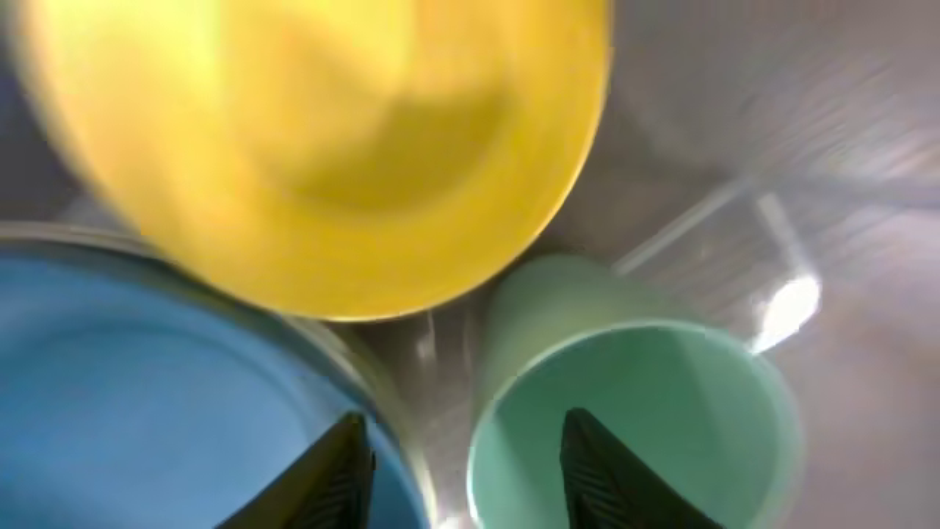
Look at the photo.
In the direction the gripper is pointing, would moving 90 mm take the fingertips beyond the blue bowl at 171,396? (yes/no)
Yes
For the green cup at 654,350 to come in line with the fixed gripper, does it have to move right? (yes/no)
No
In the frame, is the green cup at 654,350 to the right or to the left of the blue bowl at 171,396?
Right
